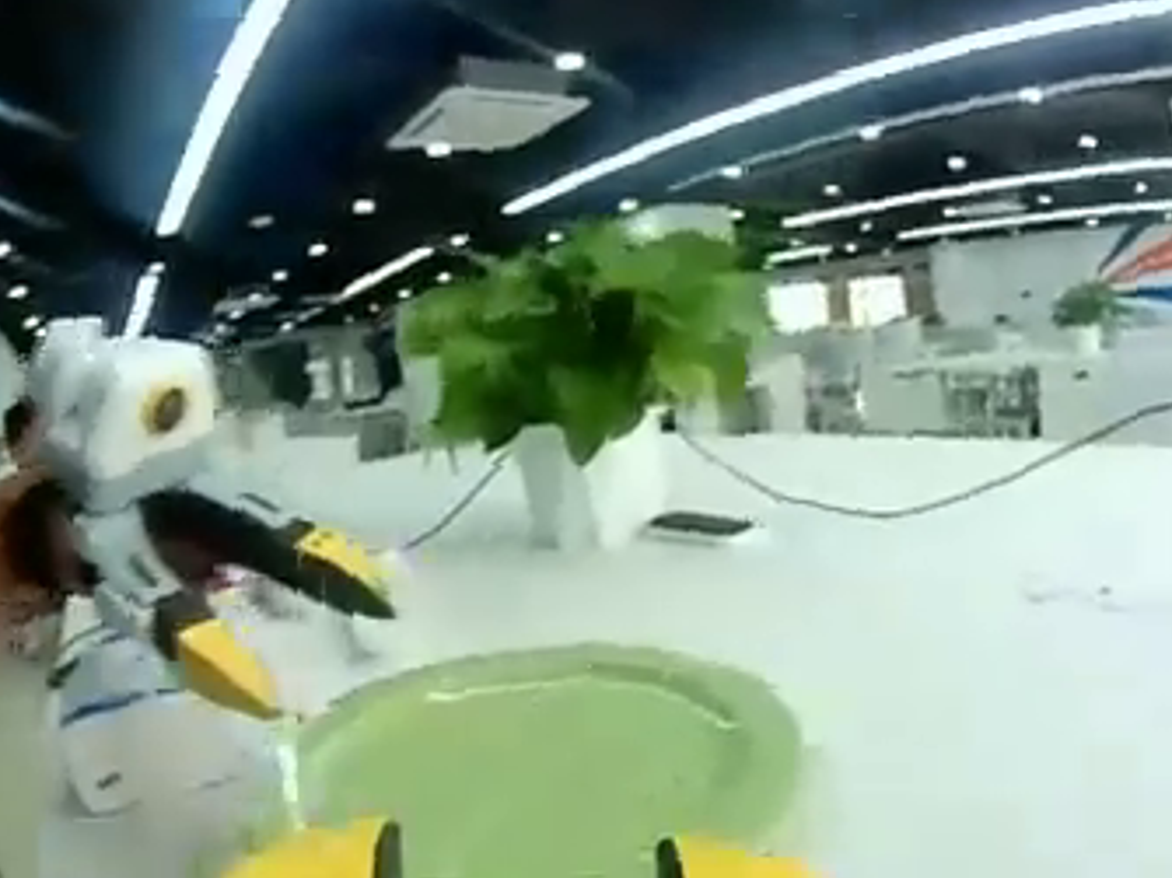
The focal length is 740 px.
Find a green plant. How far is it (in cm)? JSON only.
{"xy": [579, 334], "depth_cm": 64.6}
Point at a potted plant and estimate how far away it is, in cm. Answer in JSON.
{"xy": [1093, 306], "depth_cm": 306.6}
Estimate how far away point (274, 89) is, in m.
3.478
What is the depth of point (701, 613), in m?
0.521
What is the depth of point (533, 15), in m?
3.182
